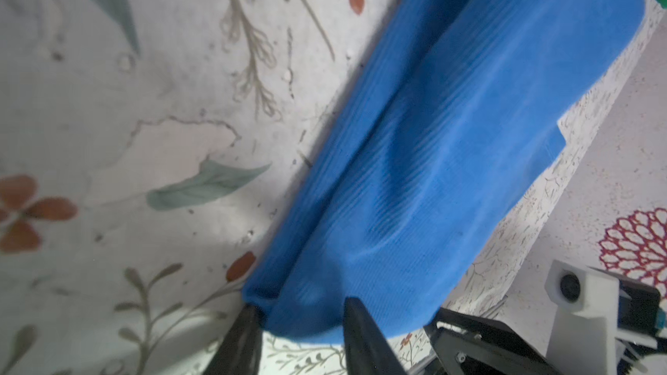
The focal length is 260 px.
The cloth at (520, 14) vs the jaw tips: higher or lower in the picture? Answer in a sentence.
In the picture, the cloth at (520, 14) appears higher than the jaw tips.
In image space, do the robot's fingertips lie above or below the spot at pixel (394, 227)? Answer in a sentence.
The robot's fingertips appear below the spot at pixel (394, 227) in the shot.
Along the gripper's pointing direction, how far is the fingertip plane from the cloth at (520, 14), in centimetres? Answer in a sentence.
Along where the gripper points, the separation between its tips and the cloth at (520, 14) is 3 centimetres.
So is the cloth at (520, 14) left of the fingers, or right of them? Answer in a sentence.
For alignment with the cloth at (520, 14), the direction of travel is right.
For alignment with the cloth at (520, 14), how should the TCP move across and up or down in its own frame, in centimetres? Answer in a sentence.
The in-plane displacement from the gripper axis to the cloth at (520, 14) amounts to 7 centimetres right and 9 centimetres up.
